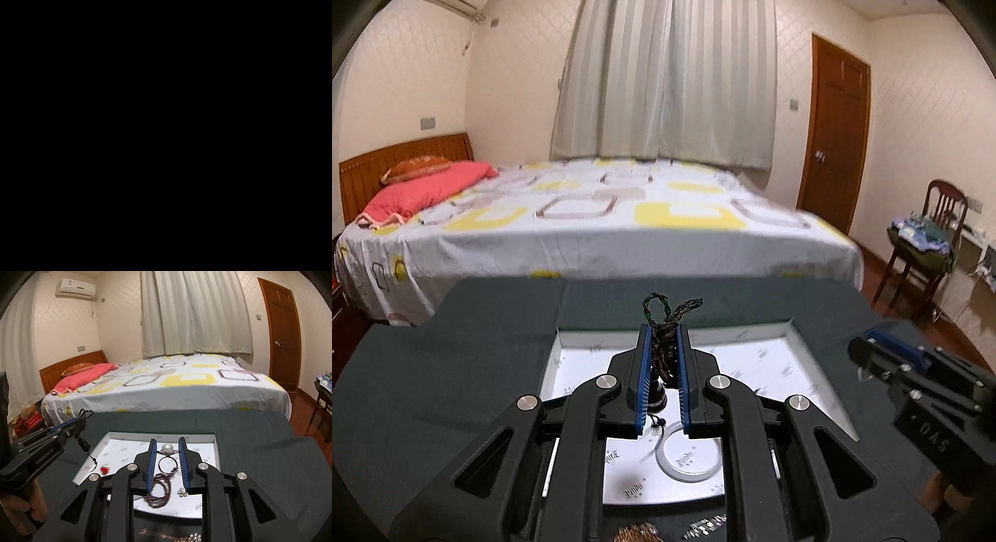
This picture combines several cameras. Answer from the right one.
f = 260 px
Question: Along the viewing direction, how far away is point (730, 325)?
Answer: 0.330 m.

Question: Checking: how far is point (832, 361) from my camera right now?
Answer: 0.301 m.

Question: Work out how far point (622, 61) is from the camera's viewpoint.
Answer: 1.317 m.

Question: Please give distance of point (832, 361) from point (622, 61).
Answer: 1.938 m.

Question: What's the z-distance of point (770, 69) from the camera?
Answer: 1.395 m.

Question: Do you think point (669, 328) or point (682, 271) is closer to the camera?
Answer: Point (669, 328).

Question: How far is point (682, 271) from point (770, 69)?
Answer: 1.930 m.

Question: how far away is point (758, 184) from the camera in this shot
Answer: 1.922 m.

